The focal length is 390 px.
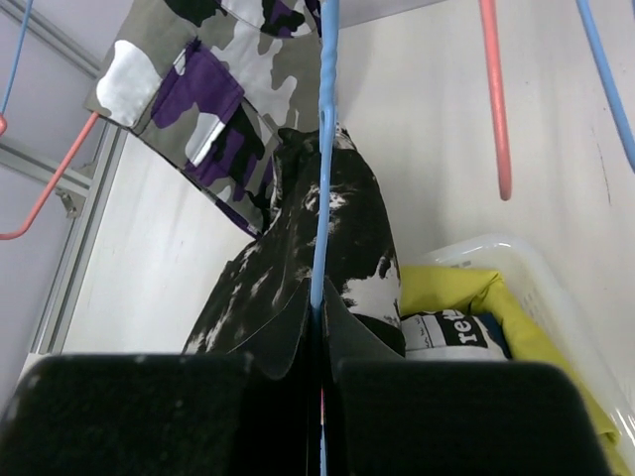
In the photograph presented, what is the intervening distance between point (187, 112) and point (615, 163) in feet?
1.38

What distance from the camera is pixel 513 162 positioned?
441mm

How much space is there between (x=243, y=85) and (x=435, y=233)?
262 millimetres

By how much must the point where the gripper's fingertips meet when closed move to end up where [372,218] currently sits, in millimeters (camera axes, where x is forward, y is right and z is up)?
(118, 36, 32)

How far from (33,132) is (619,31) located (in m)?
0.94

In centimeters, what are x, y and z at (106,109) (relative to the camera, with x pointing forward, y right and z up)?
(27.8, -15.6, 9.5)

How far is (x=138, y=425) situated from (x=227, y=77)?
366 millimetres

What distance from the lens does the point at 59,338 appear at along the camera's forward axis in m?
0.67

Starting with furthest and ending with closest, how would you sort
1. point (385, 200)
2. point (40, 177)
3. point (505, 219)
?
point (40, 177) → point (385, 200) → point (505, 219)

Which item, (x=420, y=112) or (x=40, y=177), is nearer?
(x=420, y=112)

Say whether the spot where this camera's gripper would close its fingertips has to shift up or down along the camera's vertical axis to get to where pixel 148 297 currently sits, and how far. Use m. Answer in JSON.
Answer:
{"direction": "down", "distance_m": 0.073}

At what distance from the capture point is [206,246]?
60.2 cm

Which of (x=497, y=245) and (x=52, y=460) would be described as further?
(x=497, y=245)

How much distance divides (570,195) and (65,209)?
0.81 metres

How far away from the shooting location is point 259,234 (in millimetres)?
413

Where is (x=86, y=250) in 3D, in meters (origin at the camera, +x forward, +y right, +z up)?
(0.724, -0.443, -0.018)

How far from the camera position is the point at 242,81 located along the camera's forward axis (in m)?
0.37

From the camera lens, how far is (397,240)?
468mm

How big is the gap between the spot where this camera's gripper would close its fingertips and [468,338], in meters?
0.17

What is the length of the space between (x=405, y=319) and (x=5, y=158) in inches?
27.24

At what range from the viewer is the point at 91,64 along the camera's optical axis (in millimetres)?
826

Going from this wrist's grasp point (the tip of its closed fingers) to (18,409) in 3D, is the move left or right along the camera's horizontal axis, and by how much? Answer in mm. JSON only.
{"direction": "left", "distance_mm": 25}

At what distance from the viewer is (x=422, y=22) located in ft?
1.89

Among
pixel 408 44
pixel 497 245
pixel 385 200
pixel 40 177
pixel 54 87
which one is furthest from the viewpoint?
pixel 54 87

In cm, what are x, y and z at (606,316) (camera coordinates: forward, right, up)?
(35.1, 26.1, -7.0)

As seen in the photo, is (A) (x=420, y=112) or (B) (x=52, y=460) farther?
(A) (x=420, y=112)

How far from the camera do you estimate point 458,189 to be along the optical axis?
45.7cm
